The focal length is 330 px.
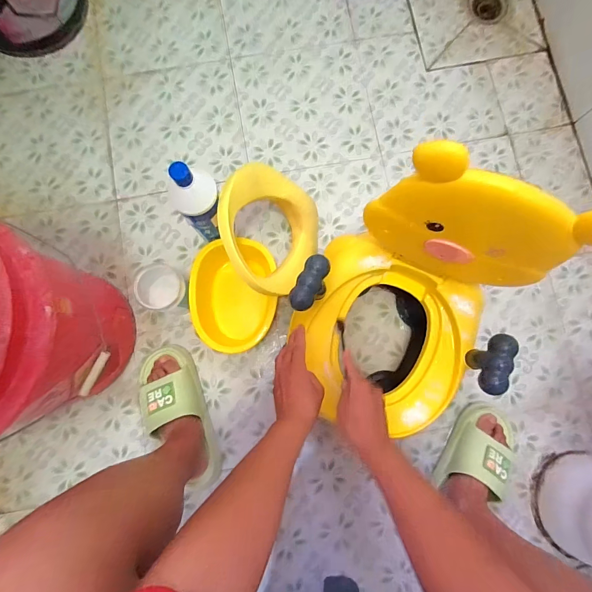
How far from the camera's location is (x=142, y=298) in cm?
62.9

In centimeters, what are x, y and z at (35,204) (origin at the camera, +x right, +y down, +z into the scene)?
(-56.5, -19.9, 71.6)

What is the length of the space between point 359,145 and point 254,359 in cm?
53.5

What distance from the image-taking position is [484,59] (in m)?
0.811

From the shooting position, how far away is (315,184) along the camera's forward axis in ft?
2.410

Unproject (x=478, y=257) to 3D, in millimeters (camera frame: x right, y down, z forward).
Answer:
(232, -49, 420)

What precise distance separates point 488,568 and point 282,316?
50.2 cm

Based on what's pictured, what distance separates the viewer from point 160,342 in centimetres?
68.8

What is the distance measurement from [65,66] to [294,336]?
843 millimetres

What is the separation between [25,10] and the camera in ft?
2.207

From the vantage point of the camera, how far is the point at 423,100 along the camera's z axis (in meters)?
0.786

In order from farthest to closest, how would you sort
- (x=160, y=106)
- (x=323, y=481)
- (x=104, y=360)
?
(x=160, y=106)
(x=323, y=481)
(x=104, y=360)

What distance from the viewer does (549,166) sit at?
75.7 cm

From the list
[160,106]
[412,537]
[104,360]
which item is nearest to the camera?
[412,537]

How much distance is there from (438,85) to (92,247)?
2.877 ft

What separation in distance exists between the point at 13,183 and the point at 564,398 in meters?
1.264

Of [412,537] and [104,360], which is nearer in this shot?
[412,537]

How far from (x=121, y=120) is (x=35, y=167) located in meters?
0.218

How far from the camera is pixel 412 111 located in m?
0.777

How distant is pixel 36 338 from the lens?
401 millimetres

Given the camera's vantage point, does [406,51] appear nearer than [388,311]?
No

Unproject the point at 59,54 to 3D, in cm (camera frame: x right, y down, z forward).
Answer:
(-55.6, -56.9, 77.8)

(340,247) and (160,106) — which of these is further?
(160,106)
